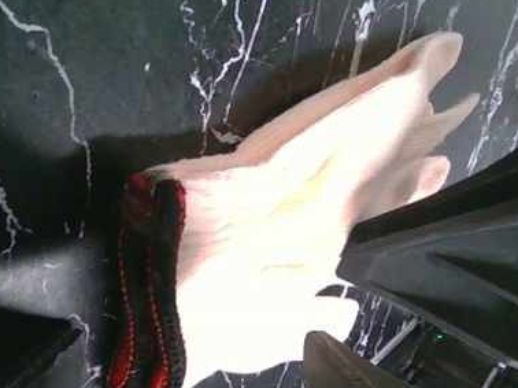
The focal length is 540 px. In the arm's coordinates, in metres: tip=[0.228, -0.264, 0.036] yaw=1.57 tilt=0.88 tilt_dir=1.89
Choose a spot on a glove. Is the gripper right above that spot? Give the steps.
Glove: pixel (230, 241)
Spot straight below the gripper: (190, 339)
Error right in the picture ≈ 0.026 m
Error up in the picture ≈ 0.016 m
Picture right, in the arm's axes = (cos(yaw), sin(yaw)) = (cos(1.57), sin(1.57)) = (0.001, 1.000)
Picture up, in the arm's axes = (-sin(yaw), cos(yaw)) = (-1.000, 0.001)
Move = error right × picture right + error up × picture up = 0.026 × (0.001, 1.000) + 0.016 × (-1.000, 0.001) = (-0.016, 0.026) m
New position = tip + move = (0.228, -0.264) + (-0.016, 0.026) = (0.212, -0.238) m
Distance to move = √((-0.016)² + 0.026²) = 0.031 m
Lined up (within 0.02 m)? 0.031 ≥ 0.02, so no
